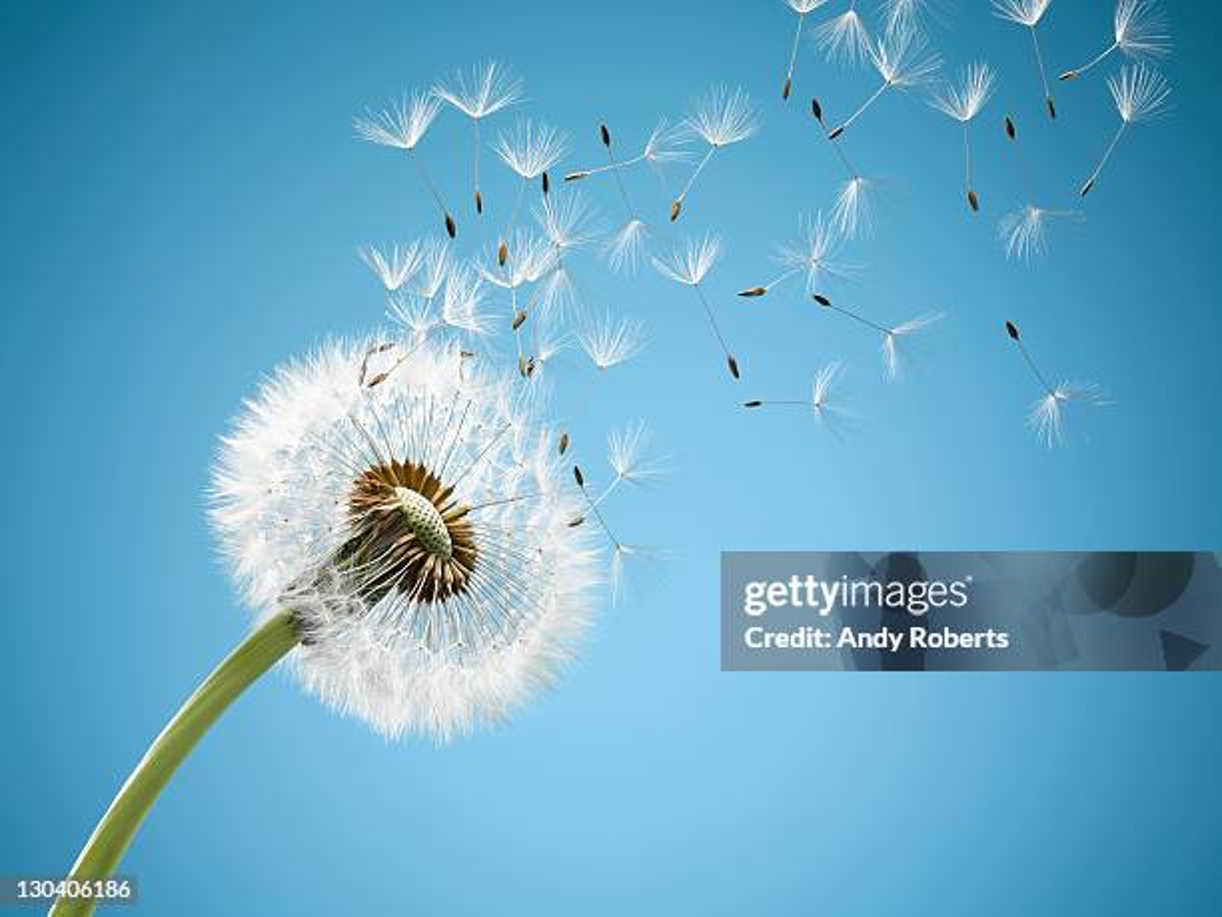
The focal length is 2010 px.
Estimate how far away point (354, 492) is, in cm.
20.8
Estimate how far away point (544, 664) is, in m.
0.219
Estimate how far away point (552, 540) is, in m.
0.218
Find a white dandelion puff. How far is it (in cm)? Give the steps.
Position in the image: (404, 540)
Edge pixels: (276, 376), (528, 696)
Span in pixels = sqrt((528 - 276)^2 + (696 - 376)^2) = 407 px
Real span: about 4.3 cm
Depth = focal length * real span / span in pixels = 2010 * 4.3 / 407 = 21.2 cm
